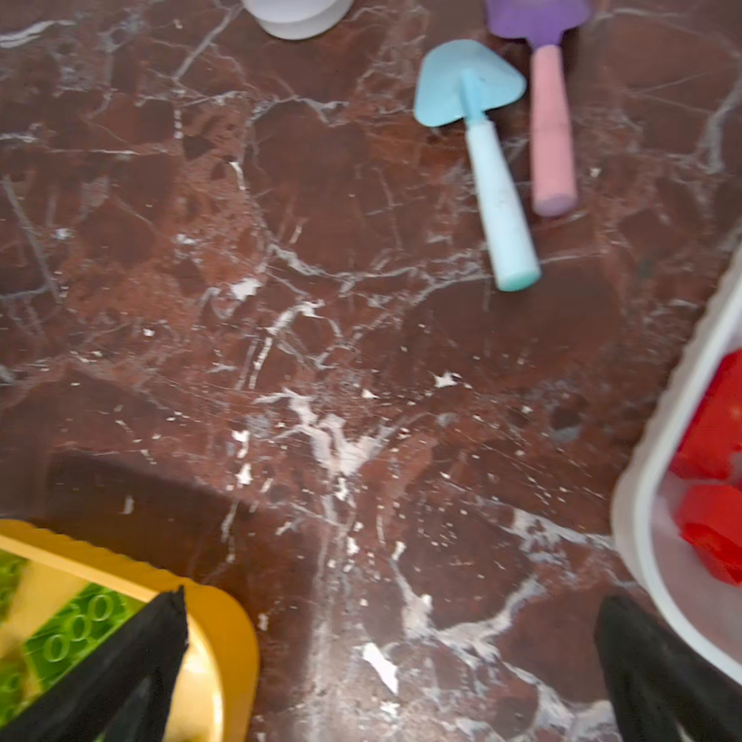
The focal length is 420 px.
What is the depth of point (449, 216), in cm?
28.8
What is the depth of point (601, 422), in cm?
24.4
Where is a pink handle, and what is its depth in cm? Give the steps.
Pixel: (555, 189)
Endpoints: (549, 46), (556, 215)
Size in pixels = sqrt((556 - 549)^2 + (215 - 46)^2) = 169 px
Real size: about 10.6 cm
Depth = focal length * real size / size in pixels = 420 * 10.6 / 169 = 26.3 cm
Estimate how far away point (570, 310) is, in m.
0.261
